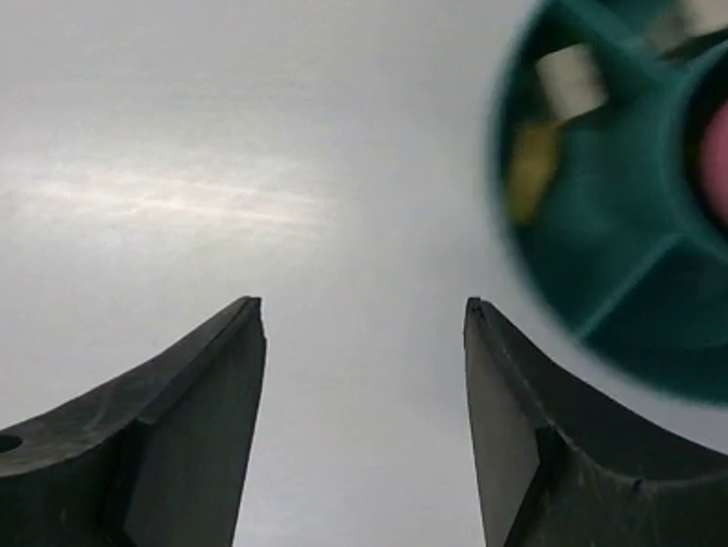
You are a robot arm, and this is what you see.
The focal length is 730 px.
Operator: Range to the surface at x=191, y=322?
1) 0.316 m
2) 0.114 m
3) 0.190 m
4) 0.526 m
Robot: 1)
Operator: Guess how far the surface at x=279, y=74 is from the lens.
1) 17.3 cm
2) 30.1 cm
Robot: 2)
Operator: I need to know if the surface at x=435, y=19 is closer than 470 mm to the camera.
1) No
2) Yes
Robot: 2)
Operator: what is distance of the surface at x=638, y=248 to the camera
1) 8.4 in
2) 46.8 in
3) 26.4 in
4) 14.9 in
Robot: 1)
